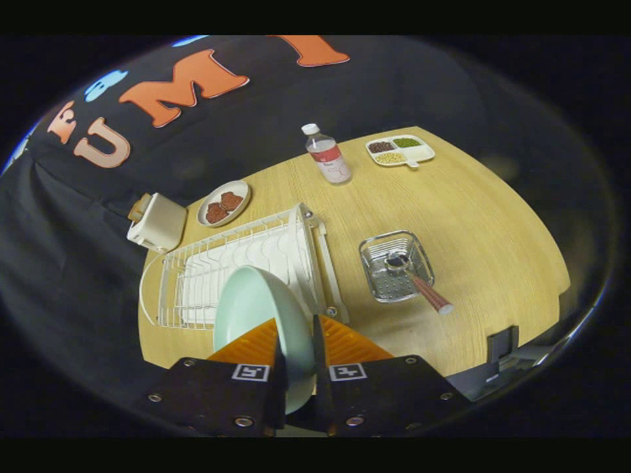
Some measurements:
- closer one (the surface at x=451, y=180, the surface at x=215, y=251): The surface at x=451, y=180
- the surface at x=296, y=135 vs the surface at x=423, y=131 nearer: The surface at x=423, y=131
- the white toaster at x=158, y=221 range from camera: 20.2 in
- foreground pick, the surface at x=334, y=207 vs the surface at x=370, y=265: The surface at x=370, y=265
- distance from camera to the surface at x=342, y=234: 16.5 in
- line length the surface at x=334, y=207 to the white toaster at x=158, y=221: 21.0 in
